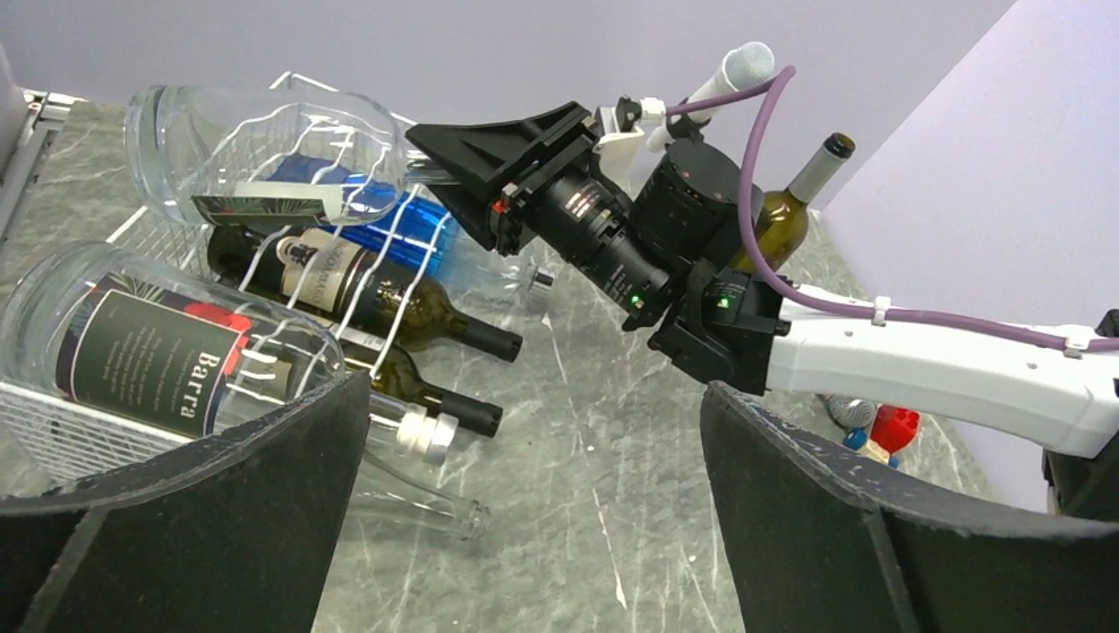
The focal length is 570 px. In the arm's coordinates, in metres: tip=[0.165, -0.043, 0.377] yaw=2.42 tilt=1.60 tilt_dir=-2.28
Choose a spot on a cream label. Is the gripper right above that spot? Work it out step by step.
Cream label: pixel (316, 271)
Going straight down, the gripper lands: below the picture
Gap right in the picture ≈ -0.113 m
Gap up in the picture ≈ 0.279 m
Picture right, in the arm's axes = (cos(yaw), sin(yaw)) = (cos(2.42), sin(2.42)) = (-0.751, 0.661)
Picture up, in the arm's axes = (-sin(yaw), cos(yaw)) = (-0.661, -0.751)
Move = gap right × picture right + gap up × picture up = -0.113 × (-0.751, 0.661) + 0.279 × (-0.661, -0.751) = (-0.100, -0.284) m
Goal = tip + move = (0.165, -0.043) + (-0.100, -0.284) = (0.065, -0.327) m
Distance to move = √((-0.100)² + (-0.284)²) = 0.301 m
Lined up (within 0.02 m)? 0.301 ≥ 0.02, so no
